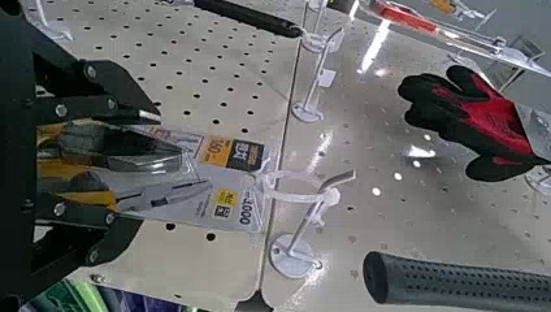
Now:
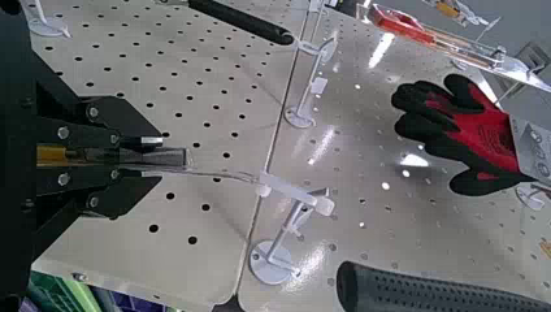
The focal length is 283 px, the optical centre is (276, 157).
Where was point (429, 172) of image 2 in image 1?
[439, 162]
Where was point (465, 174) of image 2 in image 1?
[480, 160]
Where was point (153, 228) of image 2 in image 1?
[170, 226]
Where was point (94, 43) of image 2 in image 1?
[97, 45]
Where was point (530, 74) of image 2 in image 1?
[530, 62]
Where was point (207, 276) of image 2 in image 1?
[228, 272]
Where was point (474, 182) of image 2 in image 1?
[491, 167]
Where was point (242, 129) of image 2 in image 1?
[251, 125]
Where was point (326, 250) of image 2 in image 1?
[346, 242]
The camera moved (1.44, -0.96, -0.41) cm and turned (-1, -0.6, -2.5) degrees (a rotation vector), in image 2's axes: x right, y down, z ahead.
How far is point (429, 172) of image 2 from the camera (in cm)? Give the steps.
Match in image 1: (439, 162)
Lens distortion: small
With the camera's turn undone = (439, 162) rotated by (1, 0.6, 2.5) degrees = (443, 164)
Parallax in x = 443 - 429 = 14 px
Pixels from centre = 443 - 276 = 167 px
Depth = (focal length * move right - pixels from centre * move ahead) / parallax = (283 * 1.44 - 167 * (-0.41)) / 14 = (407.52 - (-68.47)) / 14 = 475.99 / 14 = 34.0 cm
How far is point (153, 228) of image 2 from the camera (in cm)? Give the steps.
Match in image 1: (170, 226)
Lens distortion: small
With the camera's turn undone = (170, 226) rotated by (1, 0.6, 2.5) degrees = (171, 216)
Parallax in x = 171 - 153 = 18 px
Pixels from centre = 171 - 276 = -105 px
Depth = (focal length * move right - pixels from centre * move ahead) / parallax = (283 * 1.44 - (-105) * (-0.41)) / 18 = (407.52 - 43.05) / 18 = 364.47 / 18 = 20.2 cm
